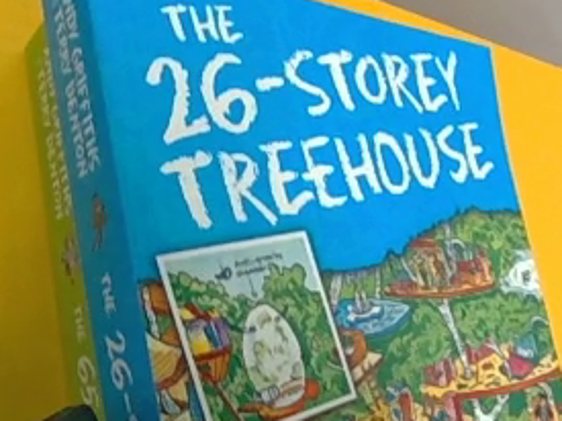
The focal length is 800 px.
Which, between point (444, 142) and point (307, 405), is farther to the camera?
point (444, 142)

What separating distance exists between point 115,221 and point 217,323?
2.8cm

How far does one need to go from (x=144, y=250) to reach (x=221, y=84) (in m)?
0.044

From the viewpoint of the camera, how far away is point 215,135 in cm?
17.3

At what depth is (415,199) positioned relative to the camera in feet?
0.668

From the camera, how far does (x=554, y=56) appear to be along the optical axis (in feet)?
1.509

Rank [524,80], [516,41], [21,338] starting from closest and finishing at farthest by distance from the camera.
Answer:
[21,338] < [524,80] < [516,41]

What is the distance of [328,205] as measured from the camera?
0.185 meters

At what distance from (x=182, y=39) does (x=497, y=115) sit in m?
0.105

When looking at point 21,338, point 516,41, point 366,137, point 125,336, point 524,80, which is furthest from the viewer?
point 516,41

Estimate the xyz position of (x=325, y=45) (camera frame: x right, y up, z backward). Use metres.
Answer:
(0.011, 0.040, -0.200)

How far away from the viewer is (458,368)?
19.3cm

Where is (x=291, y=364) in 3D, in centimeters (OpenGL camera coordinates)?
(0.2, -3.2, -16.4)

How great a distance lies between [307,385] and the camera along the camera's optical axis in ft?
0.538

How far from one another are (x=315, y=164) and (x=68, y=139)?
5.4 cm

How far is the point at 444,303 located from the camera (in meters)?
0.198

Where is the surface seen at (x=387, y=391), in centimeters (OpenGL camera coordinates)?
(2.4, -4.1, -17.7)

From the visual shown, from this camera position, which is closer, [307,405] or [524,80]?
[307,405]

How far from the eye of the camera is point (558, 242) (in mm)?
325

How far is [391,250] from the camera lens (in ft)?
0.631

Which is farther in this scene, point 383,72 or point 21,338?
point 383,72

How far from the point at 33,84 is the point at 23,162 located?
0.73 inches

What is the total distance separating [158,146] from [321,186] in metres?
0.041
